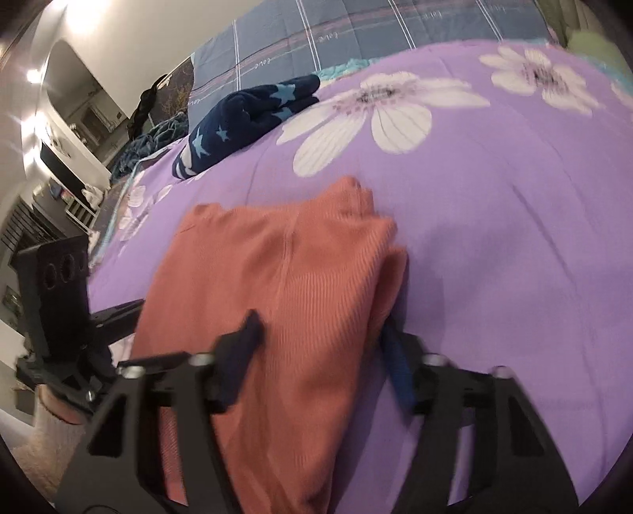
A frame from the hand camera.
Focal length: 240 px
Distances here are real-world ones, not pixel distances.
Operator: Please estimate how far the spot at pixel (x=188, y=346) lies from the spot at pixel (x=435, y=286). No need to be exact.
Robot: 146 millimetres
Operator: Please estimate how far the spot at pixel (x=275, y=143) lies from the spot at pixel (x=223, y=261). No need to be exact.
Robot: 164 millimetres
Operator: Please estimate how far the spot at pixel (x=293, y=73) lies from the spot at pixel (x=425, y=273). No need to be exact.
Robot: 811 millimetres
Operator: How far is the spot at pixel (x=425, y=273) from me, looking through this camera? No need to be exact.
Robot: 104 millimetres
Operator: Please report the distance between the lens and the spot at pixel (x=229, y=302). No need to be exact.
Robot: 137 millimetres
